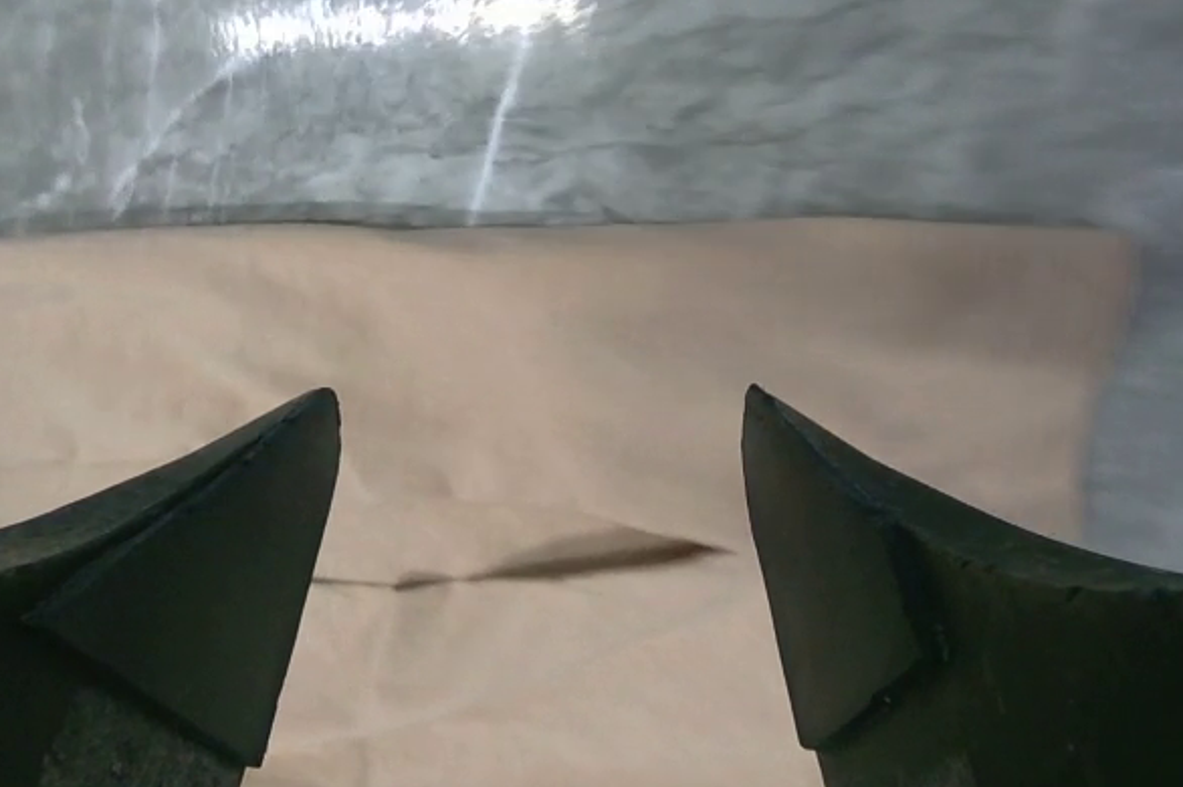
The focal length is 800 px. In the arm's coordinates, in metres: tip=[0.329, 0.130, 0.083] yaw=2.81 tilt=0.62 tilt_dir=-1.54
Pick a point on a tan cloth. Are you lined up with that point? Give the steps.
Tan cloth: at (538, 618)
Where the gripper would land if lowered vertically: (614, 300)
Gap right in the picture: about -0.024 m
Gap up in the picture: about -0.109 m
Picture right, in the arm's axes = (cos(yaw), sin(yaw)) = (cos(2.81), sin(2.81)) = (-0.946, 0.326)
Picture up, in the arm's axes = (-sin(yaw), cos(yaw)) = (-0.326, -0.946)
Move = gap right * picture right + gap up * picture up = -0.024 * (-0.946, 0.326) + (-0.109) * (-0.326, -0.946) = (0.058, 0.095) m
New position = tip + move = (0.329, 0.130) + (0.058, 0.095) = (0.387, 0.225) m
Length of the move = sqrt(0.058^2 + 0.095^2) = 0.111 m
Lined up (within 0.02 m)? 0.111 >= 0.02, so no
